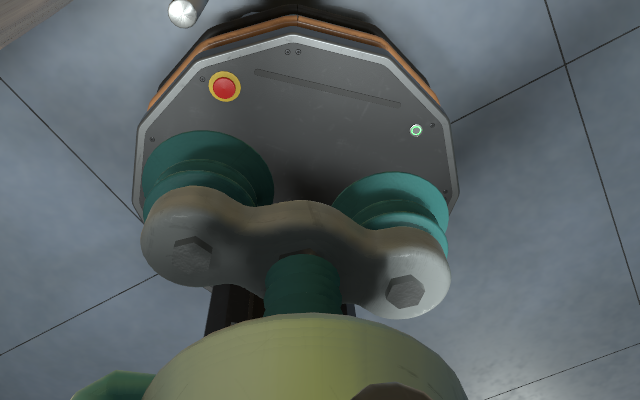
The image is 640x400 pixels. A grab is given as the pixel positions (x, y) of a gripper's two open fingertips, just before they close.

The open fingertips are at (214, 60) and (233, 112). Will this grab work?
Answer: Yes

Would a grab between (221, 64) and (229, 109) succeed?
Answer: Yes

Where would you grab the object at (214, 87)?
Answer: [[205, 80], [243, 93]]

